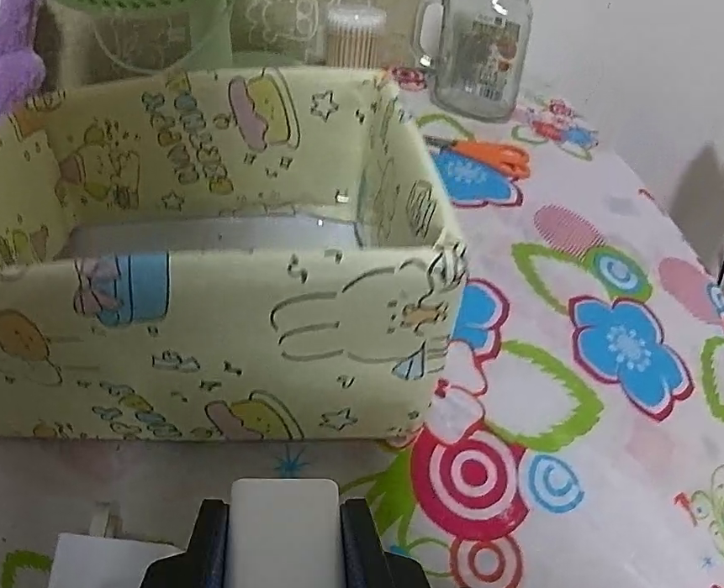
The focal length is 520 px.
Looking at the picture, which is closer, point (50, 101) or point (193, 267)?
point (193, 267)

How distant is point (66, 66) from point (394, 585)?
59.7cm

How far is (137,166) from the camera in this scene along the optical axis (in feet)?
0.85

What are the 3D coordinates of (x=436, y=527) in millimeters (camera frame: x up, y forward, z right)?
(-87, 182, 31)

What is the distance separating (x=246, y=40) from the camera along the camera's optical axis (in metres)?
0.50

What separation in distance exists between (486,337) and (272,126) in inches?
6.00

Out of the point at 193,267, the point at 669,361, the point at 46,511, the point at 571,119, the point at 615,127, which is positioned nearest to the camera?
the point at 193,267

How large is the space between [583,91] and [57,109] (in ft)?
1.93

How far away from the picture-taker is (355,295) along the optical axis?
0.472 ft

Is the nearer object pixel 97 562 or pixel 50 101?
pixel 97 562

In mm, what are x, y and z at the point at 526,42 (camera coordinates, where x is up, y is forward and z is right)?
(220, 394, 146)

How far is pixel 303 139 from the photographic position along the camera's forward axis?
0.26 metres

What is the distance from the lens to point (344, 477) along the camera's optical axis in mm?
194

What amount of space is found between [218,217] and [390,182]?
0.12 m

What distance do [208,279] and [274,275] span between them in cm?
1.8

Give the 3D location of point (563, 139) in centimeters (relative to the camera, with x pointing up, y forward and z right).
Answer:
(14.8, 44.4, 18.9)

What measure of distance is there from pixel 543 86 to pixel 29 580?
25.28 inches

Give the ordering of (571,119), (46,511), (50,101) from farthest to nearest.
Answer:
(571,119) → (50,101) → (46,511)

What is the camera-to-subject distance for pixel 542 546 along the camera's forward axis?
0.18 meters

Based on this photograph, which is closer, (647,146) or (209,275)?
(209,275)

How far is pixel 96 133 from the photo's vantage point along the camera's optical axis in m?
0.24

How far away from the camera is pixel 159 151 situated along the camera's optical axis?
0.840 ft

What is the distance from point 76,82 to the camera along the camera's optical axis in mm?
484
